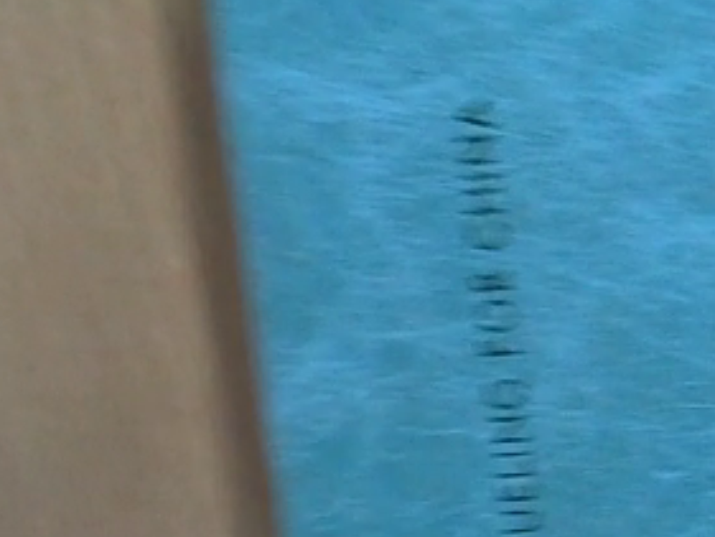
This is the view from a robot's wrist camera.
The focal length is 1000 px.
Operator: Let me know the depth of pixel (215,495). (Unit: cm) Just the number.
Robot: 17.2
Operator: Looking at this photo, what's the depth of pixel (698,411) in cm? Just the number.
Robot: 12.7
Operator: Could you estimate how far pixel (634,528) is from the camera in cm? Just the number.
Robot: 12.9
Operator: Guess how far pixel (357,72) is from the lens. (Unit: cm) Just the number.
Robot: 12.7
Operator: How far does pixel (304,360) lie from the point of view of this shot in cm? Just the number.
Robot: 13.1
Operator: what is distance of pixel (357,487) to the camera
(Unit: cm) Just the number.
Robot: 13.2
